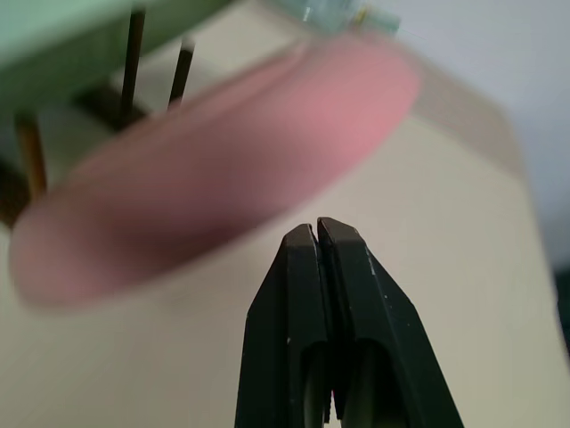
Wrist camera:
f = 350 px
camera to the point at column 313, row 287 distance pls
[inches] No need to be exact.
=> 3 inches
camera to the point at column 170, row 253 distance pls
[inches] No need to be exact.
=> 3 inches
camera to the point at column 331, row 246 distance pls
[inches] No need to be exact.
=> 3 inches
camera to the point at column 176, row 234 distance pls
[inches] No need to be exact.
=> 3 inches
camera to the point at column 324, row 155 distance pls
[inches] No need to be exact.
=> 3 inches
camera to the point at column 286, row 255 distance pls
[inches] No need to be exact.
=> 3 inches
